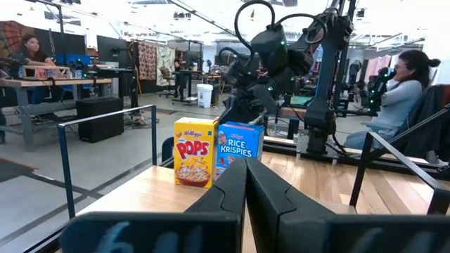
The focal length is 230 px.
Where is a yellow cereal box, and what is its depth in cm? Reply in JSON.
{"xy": [195, 130], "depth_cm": 39.2}
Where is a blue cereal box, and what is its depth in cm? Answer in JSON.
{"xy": [241, 136], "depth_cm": 37.9}
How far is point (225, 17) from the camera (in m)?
4.61
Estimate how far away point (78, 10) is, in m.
4.14
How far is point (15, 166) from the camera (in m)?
2.36
